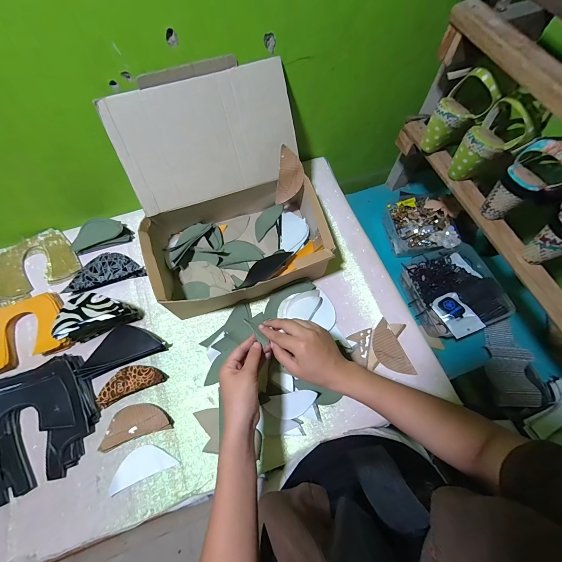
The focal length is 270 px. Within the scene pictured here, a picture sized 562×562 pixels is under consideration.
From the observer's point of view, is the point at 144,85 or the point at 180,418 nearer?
the point at 144,85

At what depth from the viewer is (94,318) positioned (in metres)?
0.474

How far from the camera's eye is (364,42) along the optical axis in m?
0.511

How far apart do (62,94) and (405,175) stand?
800 mm

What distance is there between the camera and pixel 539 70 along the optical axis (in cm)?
35.4

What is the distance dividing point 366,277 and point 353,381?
27.5cm

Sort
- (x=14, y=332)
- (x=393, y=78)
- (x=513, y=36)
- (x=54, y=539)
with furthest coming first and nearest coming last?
(x=393, y=78)
(x=14, y=332)
(x=54, y=539)
(x=513, y=36)

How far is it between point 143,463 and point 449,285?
2.367 feet

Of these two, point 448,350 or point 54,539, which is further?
point 448,350

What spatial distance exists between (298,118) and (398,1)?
0.242 m

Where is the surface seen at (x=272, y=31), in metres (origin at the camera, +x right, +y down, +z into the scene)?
(-0.014, -0.396, 0.428)

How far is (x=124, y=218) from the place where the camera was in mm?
634

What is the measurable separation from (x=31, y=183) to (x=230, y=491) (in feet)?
2.140

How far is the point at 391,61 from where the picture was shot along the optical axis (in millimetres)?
555

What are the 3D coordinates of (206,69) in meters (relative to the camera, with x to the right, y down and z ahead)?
(-0.121, -0.343, 0.437)

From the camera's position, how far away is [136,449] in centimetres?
46.5

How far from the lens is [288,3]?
0.406 metres

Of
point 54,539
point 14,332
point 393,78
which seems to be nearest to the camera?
point 54,539

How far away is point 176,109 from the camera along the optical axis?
0.462 meters

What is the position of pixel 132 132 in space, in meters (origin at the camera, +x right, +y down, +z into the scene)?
(-0.250, -0.250, 0.454)

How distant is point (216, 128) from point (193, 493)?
62.2cm

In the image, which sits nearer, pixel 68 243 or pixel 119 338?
pixel 119 338

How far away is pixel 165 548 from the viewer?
0.957 m
